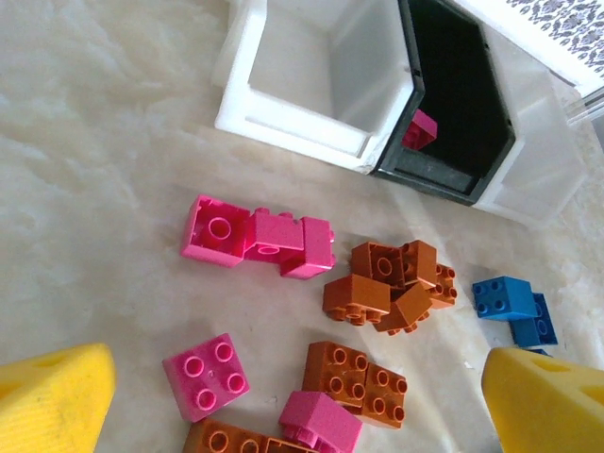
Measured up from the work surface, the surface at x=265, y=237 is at 3.1 centimeters.
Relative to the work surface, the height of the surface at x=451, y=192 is 3.2 centimeters.
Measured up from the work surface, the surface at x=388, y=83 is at 6.6 centimeters.
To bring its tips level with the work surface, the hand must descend 12.3 centimeters.
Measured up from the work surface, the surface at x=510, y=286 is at 3.2 centimeters.
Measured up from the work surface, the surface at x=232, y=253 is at 2.2 centimeters.
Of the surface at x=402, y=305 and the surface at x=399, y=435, the surface at x=399, y=435 is lower.
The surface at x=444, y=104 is 2.9 centimeters above the work surface.
